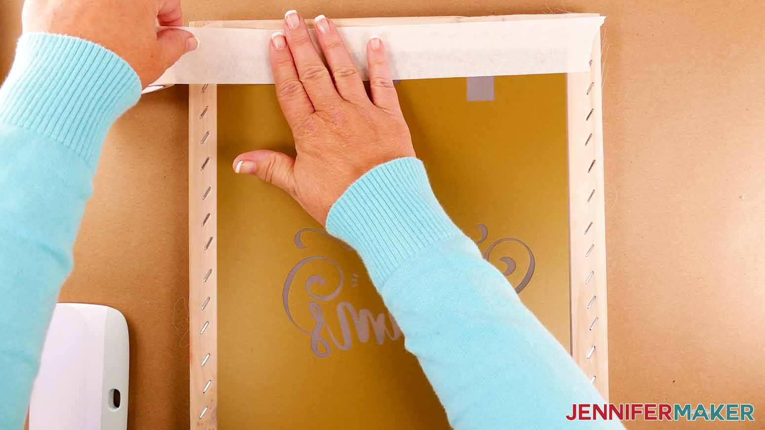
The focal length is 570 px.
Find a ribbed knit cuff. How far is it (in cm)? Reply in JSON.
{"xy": [389, 217], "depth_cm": 44.9}
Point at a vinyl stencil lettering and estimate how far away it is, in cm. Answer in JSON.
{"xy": [362, 315], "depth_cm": 53.2}
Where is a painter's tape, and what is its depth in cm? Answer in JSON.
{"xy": [409, 50], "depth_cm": 52.7}
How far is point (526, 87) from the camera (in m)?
0.536
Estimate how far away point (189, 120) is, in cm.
54.4
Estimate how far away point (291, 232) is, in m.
0.534
